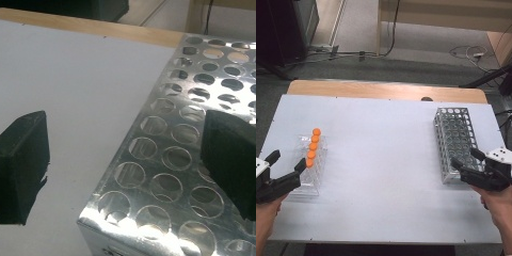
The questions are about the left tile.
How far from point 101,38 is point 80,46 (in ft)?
0.144

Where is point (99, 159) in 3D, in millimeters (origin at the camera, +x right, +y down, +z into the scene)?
(-30, 34, 246)

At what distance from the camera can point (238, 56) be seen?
0.794 ft

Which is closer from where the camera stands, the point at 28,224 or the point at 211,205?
the point at 211,205

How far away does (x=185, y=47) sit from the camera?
0.258 m

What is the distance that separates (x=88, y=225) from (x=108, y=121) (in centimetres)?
16.8

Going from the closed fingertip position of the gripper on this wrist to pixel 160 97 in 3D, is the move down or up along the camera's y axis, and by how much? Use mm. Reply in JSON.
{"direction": "up", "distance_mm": 33}

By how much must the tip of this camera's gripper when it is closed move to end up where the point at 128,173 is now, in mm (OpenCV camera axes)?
(1, 23, 38)

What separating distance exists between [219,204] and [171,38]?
39.4 centimetres

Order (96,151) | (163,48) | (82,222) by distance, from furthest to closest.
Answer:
(163,48)
(96,151)
(82,222)

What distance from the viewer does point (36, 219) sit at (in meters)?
0.202

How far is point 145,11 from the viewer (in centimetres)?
220.2

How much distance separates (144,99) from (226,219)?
20.0cm

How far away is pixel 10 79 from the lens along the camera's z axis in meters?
0.349

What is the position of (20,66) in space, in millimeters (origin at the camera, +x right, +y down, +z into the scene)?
(-179, -103, 373)

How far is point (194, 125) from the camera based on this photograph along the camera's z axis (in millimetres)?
181

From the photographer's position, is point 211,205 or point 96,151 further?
point 96,151

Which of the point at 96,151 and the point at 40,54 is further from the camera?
the point at 40,54

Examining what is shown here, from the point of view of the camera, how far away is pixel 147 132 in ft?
0.576

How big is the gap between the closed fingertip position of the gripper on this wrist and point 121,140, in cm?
15.0

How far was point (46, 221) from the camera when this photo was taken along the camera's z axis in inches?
7.90

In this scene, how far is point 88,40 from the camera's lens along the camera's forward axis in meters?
0.426

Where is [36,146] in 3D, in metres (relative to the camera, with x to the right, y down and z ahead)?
(-0.034, 0.007, 0.084)

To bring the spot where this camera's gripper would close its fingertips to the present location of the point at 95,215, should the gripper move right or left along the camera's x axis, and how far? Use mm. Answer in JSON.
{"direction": "left", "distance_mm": 18}

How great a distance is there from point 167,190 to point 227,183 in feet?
0.188

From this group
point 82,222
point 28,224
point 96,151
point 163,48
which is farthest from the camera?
point 163,48

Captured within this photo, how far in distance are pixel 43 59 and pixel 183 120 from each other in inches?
11.69
